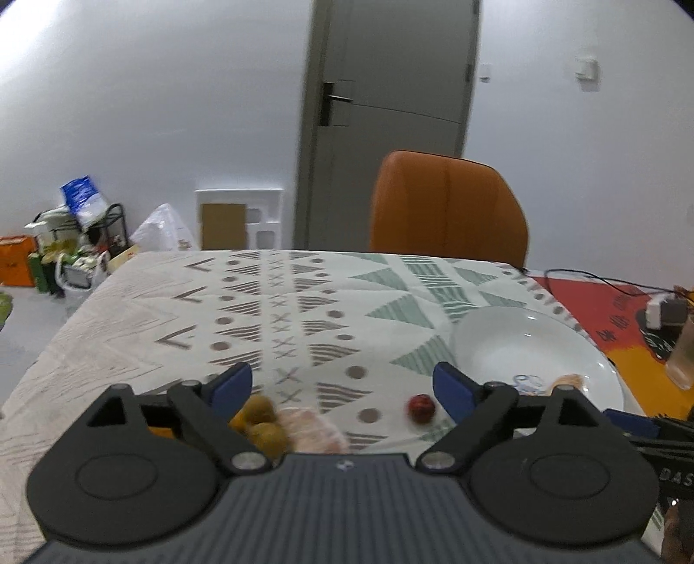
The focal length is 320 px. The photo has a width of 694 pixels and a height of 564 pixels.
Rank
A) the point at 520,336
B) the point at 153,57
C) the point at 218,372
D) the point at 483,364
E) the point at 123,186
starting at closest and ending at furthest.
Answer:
the point at 218,372
the point at 483,364
the point at 520,336
the point at 153,57
the point at 123,186

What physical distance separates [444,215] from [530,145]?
718mm

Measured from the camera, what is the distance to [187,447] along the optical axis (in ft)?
0.193

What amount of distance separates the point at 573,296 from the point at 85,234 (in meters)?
2.103

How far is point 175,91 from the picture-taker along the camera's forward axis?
1239 mm

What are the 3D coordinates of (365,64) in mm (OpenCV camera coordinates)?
(102, -1127, 1327)

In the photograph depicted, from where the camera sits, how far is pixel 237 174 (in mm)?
1527

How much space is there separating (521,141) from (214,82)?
1466 millimetres

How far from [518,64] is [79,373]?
1.712 metres

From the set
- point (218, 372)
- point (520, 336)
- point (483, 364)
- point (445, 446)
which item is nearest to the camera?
point (445, 446)

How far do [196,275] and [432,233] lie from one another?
584mm

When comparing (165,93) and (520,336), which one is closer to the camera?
(520,336)

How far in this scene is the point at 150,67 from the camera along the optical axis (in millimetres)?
1129

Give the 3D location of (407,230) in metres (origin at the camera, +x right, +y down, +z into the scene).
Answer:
(0.147, -0.139, 0.732)

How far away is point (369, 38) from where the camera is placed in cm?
125.3

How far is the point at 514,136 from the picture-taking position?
1.177m

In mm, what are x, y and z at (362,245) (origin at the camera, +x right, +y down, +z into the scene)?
(101, -253, 1822)

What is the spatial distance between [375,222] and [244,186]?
3.712 ft

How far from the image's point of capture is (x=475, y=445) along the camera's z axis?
0.212 ft

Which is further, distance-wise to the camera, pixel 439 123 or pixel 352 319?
pixel 439 123

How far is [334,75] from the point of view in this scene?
4.397 feet

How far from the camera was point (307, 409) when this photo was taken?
23.7cm

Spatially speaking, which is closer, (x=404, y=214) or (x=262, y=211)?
(x=404, y=214)
